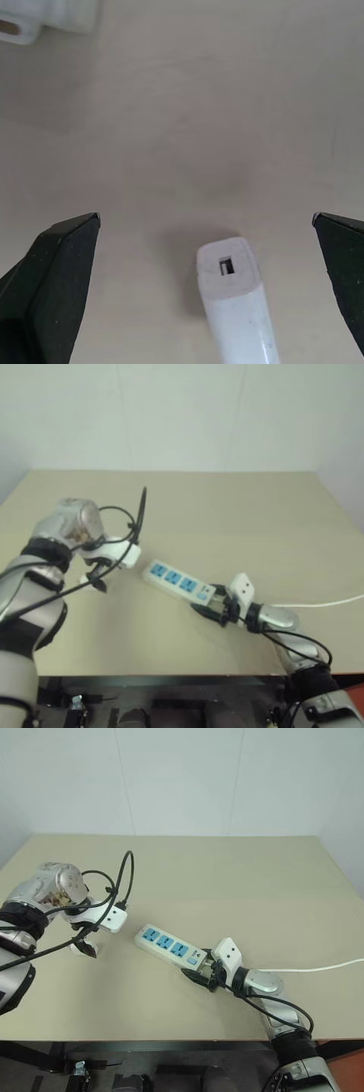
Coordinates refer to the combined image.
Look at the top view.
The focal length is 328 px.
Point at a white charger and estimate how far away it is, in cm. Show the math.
Location: (237, 318)
Edge pixels: (209, 322), (267, 306)
Size in pixels = √((267 - 209)² + (322 - 306)²) = 60 px
Actual size ≈ 2.3 cm
Distance from the camera = focal length · actual size / size in pixels = 328 · 2.3 / 60 = 12.6 cm
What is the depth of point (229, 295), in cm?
12.1
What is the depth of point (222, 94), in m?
0.124
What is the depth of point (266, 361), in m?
0.131
